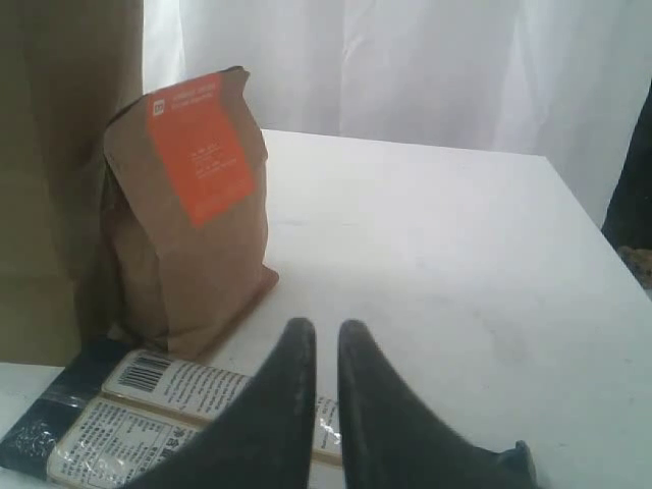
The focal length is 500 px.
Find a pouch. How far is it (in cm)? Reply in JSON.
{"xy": [188, 204], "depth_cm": 31.3}
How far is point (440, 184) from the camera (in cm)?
63.4
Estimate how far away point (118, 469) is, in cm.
26.5
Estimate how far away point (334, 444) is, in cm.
28.1
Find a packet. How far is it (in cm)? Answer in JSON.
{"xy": [144, 409], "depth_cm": 29.2}
